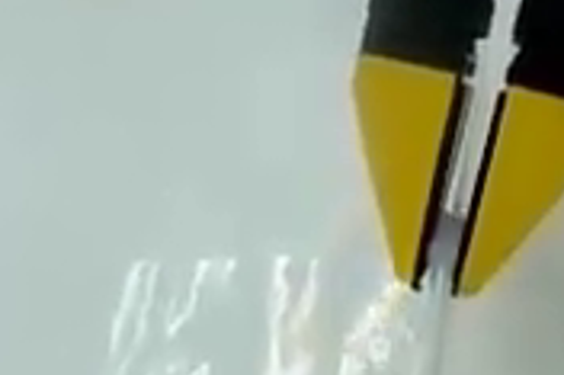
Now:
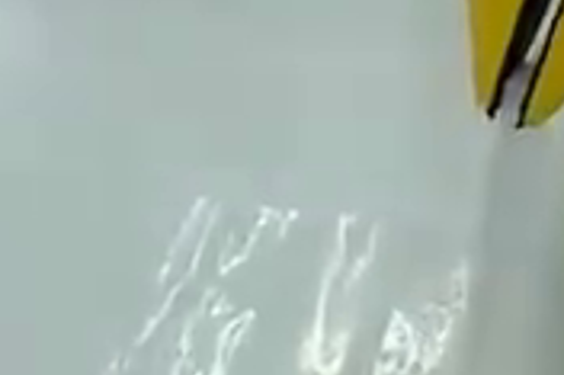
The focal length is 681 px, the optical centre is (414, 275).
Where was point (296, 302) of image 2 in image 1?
[248, 348]
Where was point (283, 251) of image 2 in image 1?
[227, 301]
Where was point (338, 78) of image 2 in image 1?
[262, 118]
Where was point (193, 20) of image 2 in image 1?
[113, 75]
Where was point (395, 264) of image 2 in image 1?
[338, 296]
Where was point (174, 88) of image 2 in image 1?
[102, 147]
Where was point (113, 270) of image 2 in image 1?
[66, 342]
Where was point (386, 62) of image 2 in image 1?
[308, 95]
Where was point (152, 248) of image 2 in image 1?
[101, 314]
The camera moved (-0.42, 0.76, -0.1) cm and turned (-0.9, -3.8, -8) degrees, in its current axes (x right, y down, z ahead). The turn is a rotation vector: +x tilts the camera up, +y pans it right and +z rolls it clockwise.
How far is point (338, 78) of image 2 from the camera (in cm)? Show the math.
Match in image 1: (262, 118)
Lens distortion: too large to triangulate
Depth by eye ≈ 36.1 cm
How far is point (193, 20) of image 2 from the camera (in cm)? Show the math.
Match in image 1: (113, 75)
Lens distortion: too large to triangulate
Depth by eye ≈ 45.3 cm
